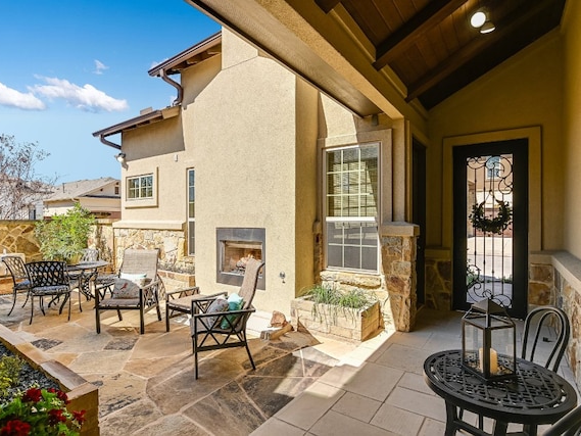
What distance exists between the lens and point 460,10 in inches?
137

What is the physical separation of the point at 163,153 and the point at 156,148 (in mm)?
322

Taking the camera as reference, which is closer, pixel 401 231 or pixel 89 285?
pixel 401 231

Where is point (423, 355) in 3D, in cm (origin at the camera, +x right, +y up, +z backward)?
(144, -150, -355)

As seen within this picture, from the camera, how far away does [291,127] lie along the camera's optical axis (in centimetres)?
465

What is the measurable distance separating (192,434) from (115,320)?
135 inches

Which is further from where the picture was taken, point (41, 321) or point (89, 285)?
point (89, 285)

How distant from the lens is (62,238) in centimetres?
810

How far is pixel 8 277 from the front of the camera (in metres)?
7.09

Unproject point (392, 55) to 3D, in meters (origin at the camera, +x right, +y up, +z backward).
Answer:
(1.01, 1.61, -3.25)

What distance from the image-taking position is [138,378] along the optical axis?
128 inches

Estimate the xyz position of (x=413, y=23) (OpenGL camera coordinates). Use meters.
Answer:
(1.21, 1.92, -3.23)

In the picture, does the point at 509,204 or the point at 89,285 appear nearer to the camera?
the point at 509,204

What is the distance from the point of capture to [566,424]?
1015 millimetres

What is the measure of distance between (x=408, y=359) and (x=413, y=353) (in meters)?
0.18

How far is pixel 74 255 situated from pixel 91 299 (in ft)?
7.03

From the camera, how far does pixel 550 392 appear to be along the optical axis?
153cm

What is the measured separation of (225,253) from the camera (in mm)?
5559

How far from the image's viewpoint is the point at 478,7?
3572 mm

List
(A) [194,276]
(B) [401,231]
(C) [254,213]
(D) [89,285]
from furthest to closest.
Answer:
(D) [89,285] > (A) [194,276] > (C) [254,213] > (B) [401,231]

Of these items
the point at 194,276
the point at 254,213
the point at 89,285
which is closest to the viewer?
the point at 254,213

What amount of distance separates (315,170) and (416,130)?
1565 mm

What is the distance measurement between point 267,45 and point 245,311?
257 cm
